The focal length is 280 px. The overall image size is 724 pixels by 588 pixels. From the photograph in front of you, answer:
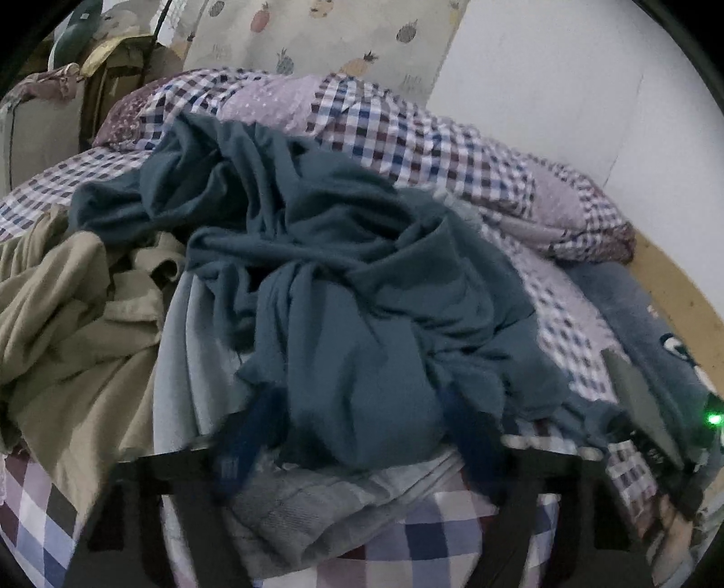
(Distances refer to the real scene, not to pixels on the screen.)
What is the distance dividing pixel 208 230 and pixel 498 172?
72.7 centimetres

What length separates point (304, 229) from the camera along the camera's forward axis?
7.16 inches

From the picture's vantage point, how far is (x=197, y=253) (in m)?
0.156

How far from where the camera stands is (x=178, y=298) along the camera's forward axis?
160 mm

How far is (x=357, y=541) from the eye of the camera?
0.097 meters

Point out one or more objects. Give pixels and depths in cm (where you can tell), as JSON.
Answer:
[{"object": "olive garment", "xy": [68, 317]}, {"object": "light grey garment", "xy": [190, 362], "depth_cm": 13.5}, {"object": "crumpled teal garment", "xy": [353, 281], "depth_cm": 16.5}]

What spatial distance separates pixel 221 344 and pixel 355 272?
0.095 m

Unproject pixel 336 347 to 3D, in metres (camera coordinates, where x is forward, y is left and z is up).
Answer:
(0.133, 0.010, -0.016)

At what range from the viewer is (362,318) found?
0.496ft

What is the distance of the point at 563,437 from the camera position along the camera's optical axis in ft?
0.731

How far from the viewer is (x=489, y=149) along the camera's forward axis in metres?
0.621

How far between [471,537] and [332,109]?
0.731m

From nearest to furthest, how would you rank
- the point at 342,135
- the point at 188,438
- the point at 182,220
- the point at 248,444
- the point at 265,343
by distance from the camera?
the point at 248,444, the point at 188,438, the point at 265,343, the point at 182,220, the point at 342,135

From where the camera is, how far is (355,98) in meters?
0.531

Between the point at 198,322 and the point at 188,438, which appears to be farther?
the point at 198,322

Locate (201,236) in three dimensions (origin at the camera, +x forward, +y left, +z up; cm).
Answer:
(15.9, 10.3, 5.1)

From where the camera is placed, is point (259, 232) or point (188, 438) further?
point (259, 232)

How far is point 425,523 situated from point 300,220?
0.212 meters
